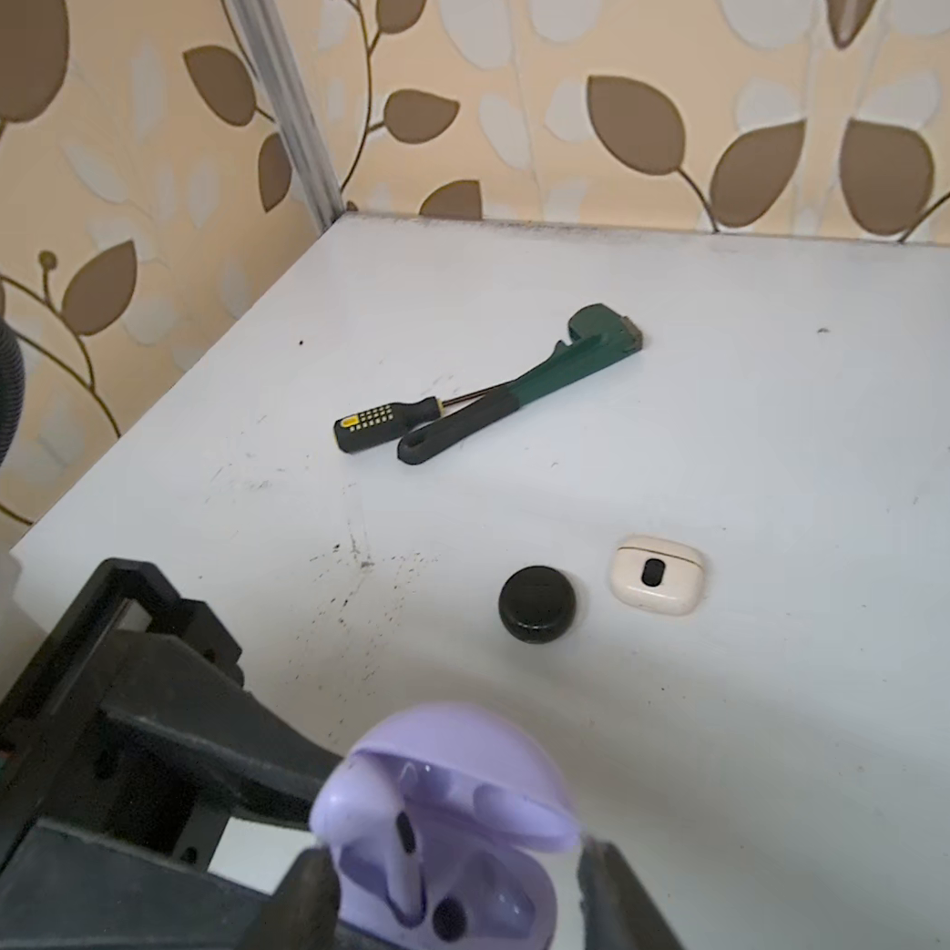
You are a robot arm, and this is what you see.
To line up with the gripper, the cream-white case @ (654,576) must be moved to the left in this image.
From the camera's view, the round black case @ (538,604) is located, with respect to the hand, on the right.
